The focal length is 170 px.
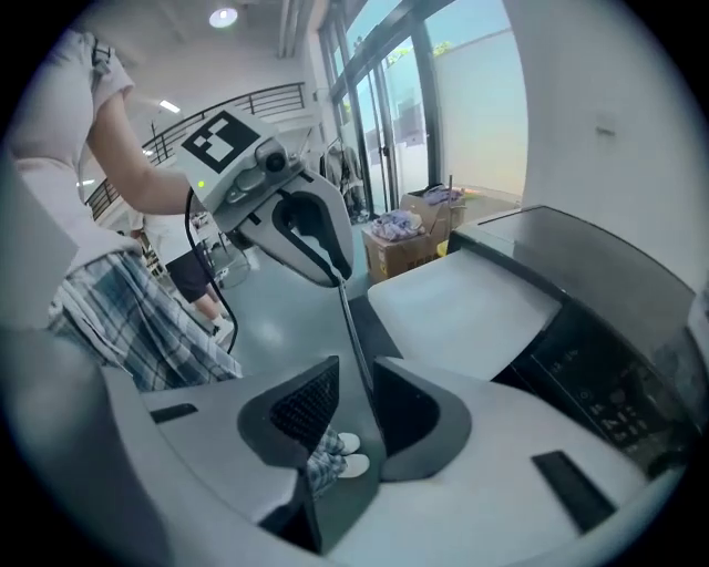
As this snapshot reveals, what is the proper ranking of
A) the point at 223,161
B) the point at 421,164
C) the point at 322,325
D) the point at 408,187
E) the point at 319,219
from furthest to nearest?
the point at 408,187
the point at 421,164
the point at 322,325
the point at 319,219
the point at 223,161

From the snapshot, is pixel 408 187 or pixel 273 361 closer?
pixel 273 361

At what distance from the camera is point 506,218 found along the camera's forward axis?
27.1 centimetres

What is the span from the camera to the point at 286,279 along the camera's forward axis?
182.5cm

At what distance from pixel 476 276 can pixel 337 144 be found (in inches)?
144.44

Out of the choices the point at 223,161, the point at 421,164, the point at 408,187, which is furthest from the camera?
the point at 408,187

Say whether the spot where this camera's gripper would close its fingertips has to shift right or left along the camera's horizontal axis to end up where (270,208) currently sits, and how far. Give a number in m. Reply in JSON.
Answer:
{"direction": "left", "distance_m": 0.075}

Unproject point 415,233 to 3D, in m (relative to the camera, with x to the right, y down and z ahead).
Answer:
(0.417, -0.318, 1.117)

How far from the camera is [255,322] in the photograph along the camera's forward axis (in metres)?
1.374

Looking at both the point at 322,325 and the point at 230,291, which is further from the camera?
the point at 230,291

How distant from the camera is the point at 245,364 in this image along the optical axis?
3.410 feet

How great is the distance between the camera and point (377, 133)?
2080 mm

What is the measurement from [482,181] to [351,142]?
3.188 metres

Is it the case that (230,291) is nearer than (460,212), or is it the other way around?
(460,212)

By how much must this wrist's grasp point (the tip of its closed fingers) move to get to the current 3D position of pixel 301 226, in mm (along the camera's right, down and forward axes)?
(-62, -119, 95)

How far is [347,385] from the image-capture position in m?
0.867

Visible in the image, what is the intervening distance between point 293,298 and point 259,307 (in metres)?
0.369

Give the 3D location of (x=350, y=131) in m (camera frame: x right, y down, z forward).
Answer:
(-0.128, -3.241, 2.987)

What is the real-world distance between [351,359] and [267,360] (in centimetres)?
62.1

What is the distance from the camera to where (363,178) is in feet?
10.046

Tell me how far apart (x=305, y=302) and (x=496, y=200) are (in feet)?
6.108

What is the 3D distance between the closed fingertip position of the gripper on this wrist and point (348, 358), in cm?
101.1

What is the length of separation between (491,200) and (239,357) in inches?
94.65

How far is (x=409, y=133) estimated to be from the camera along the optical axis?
1.560 meters

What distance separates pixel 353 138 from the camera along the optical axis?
2.929 meters

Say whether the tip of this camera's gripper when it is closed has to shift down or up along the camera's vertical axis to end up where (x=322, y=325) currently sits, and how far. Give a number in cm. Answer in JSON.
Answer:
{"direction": "down", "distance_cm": 30.7}

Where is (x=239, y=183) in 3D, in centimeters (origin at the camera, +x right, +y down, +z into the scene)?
(-11.0, -9.0, 12.7)
